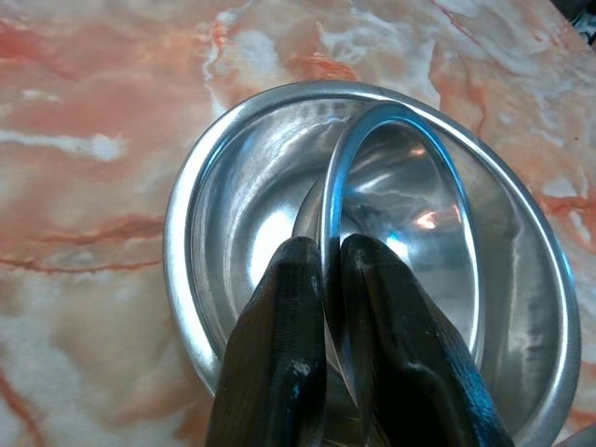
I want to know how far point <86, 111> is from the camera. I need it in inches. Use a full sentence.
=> The distance between the lens and point <86, 111> is 7.2in.
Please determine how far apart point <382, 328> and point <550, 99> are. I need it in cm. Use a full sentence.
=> The 3D distance between point <382, 328> and point <550, 99> comes to 35.3cm.
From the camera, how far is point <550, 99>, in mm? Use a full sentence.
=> The distance between the lens and point <550, 99> is 324mm.
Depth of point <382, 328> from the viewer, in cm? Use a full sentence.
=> Seen from the camera, point <382, 328> lies at a depth of 6.5cm.
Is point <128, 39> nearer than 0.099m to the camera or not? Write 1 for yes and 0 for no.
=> 0
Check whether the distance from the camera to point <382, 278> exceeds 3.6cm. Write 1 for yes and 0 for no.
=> 1
